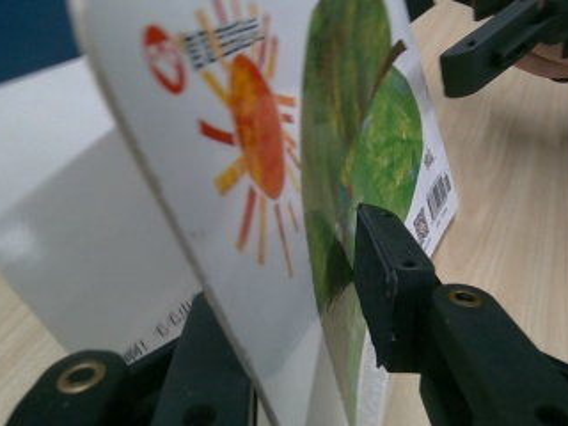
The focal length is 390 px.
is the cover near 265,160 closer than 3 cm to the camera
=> no
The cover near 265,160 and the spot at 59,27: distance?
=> 15.9 cm
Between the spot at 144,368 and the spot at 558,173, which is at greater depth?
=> the spot at 558,173
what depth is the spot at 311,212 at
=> 7.9 cm
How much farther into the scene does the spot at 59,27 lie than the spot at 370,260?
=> 8.3 cm
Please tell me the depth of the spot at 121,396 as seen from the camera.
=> 5.6 cm
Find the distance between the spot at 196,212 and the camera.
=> 4.9 cm
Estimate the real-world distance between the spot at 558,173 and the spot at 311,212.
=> 26.4 cm
